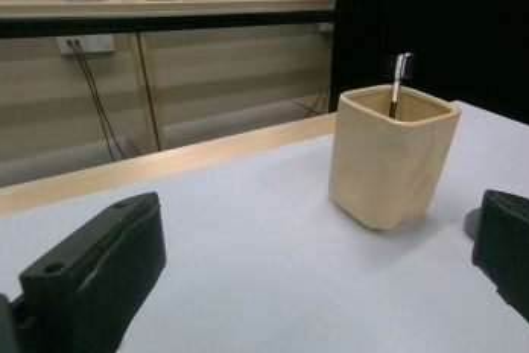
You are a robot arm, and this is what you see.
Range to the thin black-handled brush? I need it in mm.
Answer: 307
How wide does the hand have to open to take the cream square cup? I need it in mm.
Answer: 97
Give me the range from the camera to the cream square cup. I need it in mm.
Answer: 251
